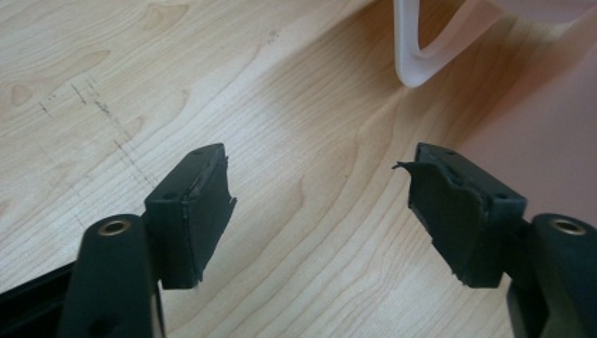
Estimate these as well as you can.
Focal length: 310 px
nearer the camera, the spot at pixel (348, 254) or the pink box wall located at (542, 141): the spot at pixel (348, 254)
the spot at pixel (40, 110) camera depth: 18 centimetres
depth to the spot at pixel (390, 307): 17 centimetres
